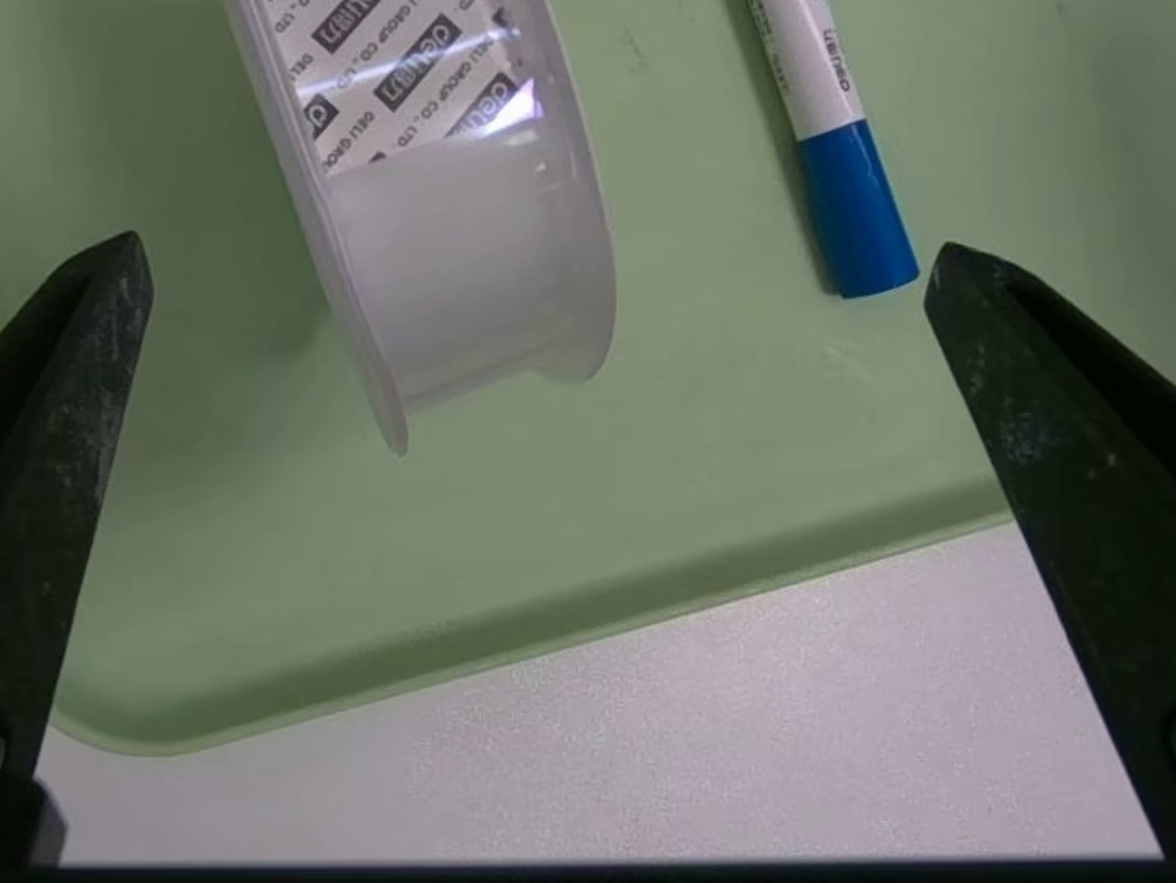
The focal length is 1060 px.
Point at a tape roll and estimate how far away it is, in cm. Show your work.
Pixel: (410, 183)
Edges: (274, 142), (560, 44)
Size in pixels = √((560 − 274)² + (142 − 44)²) = 302 px
Real size ≈ 3.9 cm
Depth = focal length × real size / size in pixels = 1060 × 3.9 / 302 = 13.7 cm
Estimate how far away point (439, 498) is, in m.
0.23
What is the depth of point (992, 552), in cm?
25.5
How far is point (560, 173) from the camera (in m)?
0.14
